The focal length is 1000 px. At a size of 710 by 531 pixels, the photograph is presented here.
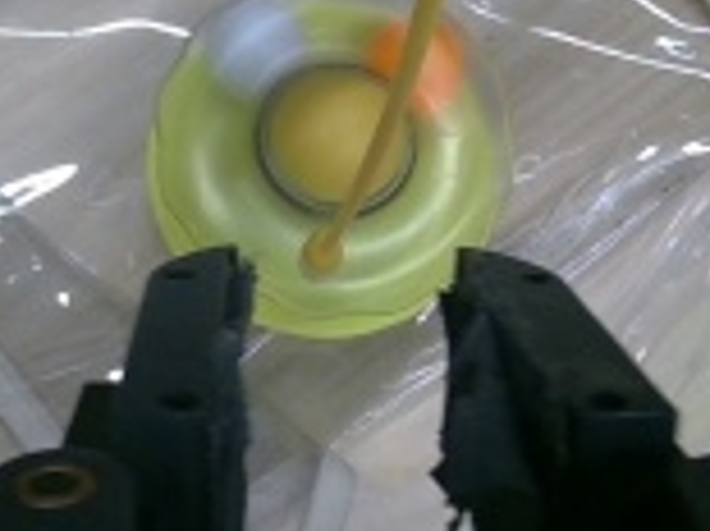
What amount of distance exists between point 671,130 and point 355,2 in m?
0.114

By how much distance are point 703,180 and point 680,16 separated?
51mm

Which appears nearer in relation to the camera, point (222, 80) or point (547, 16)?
point (222, 80)

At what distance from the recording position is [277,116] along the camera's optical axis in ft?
0.769

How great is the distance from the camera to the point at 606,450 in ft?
0.258

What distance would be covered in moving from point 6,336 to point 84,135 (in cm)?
6.0

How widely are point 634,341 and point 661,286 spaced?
1.9 centimetres

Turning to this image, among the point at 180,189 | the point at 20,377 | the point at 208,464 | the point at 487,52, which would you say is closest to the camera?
the point at 208,464

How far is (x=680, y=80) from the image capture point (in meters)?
0.312

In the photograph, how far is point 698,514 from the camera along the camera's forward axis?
7.1cm

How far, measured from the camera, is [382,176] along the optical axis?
0.235m

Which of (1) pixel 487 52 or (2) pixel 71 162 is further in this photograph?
(1) pixel 487 52

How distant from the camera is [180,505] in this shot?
7.8 cm

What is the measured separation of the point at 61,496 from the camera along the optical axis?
7.1 cm

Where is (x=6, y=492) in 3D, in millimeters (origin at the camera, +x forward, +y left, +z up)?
(70, 25, -16)

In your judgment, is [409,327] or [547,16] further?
[547,16]

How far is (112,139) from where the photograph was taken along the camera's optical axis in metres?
0.275

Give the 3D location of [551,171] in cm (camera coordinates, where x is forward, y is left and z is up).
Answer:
(30.1, -5.7, 2.8)

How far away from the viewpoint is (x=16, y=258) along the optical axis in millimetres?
264

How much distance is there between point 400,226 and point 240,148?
4.2cm

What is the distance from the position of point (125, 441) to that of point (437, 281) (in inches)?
6.67

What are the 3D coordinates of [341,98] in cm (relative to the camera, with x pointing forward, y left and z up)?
(23.5, 0.4, 3.9)

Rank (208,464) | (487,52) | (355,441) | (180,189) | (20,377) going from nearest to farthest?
(208,464), (180,189), (20,377), (355,441), (487,52)
